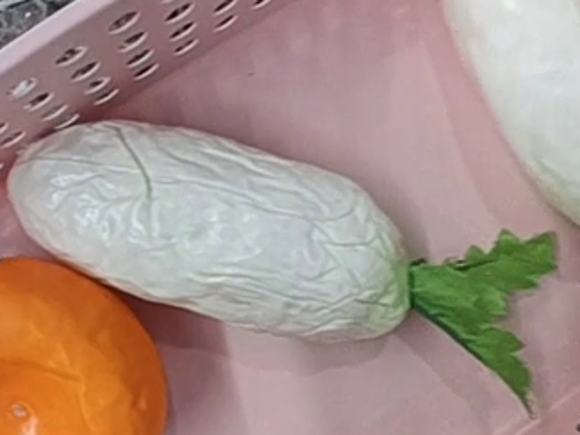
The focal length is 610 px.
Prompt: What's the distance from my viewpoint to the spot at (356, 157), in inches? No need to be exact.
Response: 9 inches

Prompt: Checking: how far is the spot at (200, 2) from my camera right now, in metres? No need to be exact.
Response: 0.16 metres

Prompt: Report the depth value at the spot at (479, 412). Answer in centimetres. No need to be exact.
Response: 23 centimetres

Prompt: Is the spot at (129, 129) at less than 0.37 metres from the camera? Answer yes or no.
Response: yes

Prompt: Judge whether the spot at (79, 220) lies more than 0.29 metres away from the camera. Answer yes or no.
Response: no

